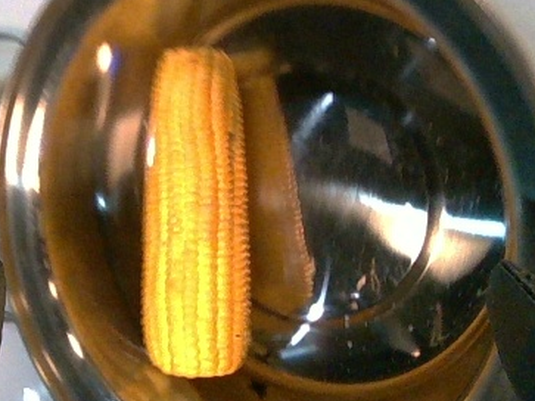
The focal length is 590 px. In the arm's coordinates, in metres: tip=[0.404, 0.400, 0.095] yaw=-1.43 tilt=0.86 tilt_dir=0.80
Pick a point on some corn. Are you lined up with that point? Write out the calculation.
Corn: pixel (195, 272)
Spot straight below the gripper: (472, 243)
Offset right in the image ≈ -0.105 m
Offset up in the image ≈ -0.014 m
Image right, in the arm's axes = (cos(yaw), sin(yaw)) = (cos(-1.43), sin(-1.43)) = (0.140, -0.990)
Image up, in the arm's axes = (-sin(yaw), cos(yaw)) = (0.990, 0.140)
Move = offset right × image right + offset up × image up = -0.105 × (0.140, -0.990) + (-0.014) × (0.990, 0.140) = (-0.029, 0.102) m
Target = tip + move = (0.404, 0.400) + (-0.029, 0.102) = (0.375, 0.502) m
Length of the move = √((-0.029)² + 0.102²) = 0.106 m
Lined up (within 0.02 m)? 0.106 ≥ 0.02, so no
